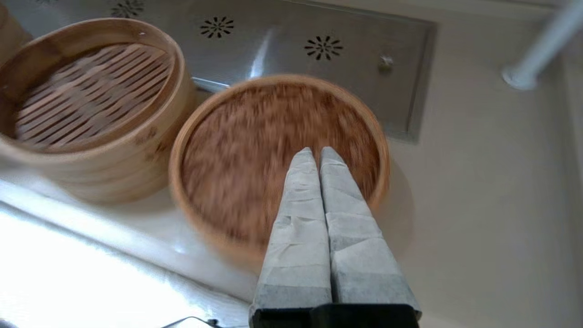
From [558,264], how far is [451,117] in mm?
276

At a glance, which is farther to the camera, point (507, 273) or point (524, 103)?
point (524, 103)

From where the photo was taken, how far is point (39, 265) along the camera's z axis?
437 millimetres

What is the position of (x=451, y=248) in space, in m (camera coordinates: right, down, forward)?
(0.223, 0.119, 0.417)

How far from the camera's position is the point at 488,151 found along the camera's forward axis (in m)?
0.500

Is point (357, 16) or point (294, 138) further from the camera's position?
point (357, 16)

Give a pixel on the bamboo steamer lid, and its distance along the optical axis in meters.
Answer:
(255, 155), 0.383 meters

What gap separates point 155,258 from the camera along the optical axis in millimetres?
423

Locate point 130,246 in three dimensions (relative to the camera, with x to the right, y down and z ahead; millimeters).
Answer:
(-242, 120, 433)

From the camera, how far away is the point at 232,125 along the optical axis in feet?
1.360

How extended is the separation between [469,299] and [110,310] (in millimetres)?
481

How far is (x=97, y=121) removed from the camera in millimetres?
430

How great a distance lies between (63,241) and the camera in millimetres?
451

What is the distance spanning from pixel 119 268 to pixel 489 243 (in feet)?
1.752

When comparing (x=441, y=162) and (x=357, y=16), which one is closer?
(x=441, y=162)

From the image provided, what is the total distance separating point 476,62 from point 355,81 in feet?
0.866

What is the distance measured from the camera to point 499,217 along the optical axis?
0.437 meters

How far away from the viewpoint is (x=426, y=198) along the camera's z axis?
45.9 cm
